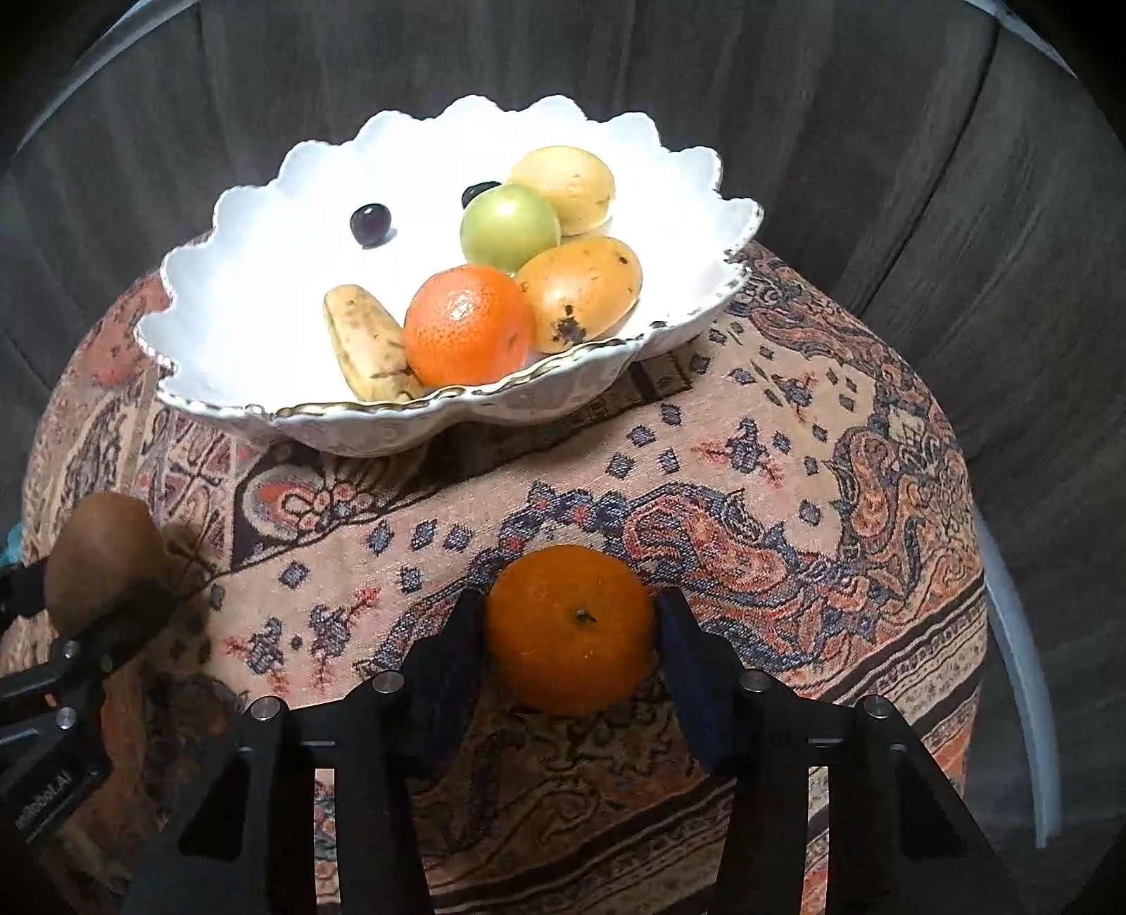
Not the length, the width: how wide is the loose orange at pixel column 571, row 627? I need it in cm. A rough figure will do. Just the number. 4
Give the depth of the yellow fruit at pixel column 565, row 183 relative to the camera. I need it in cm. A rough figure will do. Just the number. 18
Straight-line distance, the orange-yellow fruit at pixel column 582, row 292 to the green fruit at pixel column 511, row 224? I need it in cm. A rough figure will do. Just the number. 6
